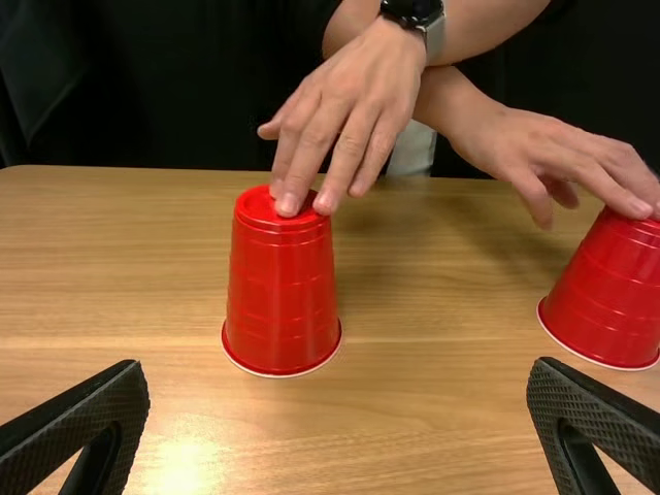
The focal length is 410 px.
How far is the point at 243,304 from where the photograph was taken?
0.27 m

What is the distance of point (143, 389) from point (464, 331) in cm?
29.8

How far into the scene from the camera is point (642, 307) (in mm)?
290

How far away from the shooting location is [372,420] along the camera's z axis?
258mm

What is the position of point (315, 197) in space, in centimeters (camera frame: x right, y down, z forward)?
(-1.3, -3.3, 27.4)

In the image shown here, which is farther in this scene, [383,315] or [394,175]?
[394,175]

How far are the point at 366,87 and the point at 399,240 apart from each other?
220 mm

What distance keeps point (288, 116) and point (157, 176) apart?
370mm

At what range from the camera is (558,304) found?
33.3cm

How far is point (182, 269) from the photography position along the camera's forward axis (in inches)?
15.06

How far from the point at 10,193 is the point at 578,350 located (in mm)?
638

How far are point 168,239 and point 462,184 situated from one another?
43.1 cm

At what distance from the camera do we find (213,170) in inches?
23.44

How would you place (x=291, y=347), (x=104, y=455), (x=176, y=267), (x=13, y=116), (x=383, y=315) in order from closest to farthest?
(x=104, y=455) → (x=291, y=347) → (x=383, y=315) → (x=176, y=267) → (x=13, y=116)

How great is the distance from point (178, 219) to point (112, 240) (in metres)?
0.07

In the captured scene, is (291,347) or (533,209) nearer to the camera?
(291,347)

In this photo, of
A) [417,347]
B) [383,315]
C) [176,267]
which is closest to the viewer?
[417,347]

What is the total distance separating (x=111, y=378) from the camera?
7.2 cm

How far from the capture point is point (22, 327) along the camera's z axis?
0.31 metres

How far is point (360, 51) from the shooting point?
288mm

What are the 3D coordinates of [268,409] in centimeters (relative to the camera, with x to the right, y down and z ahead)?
(-4.2, 10.6, 25.9)

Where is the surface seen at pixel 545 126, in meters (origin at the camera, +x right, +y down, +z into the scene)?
(0.177, -0.100, 0.334)
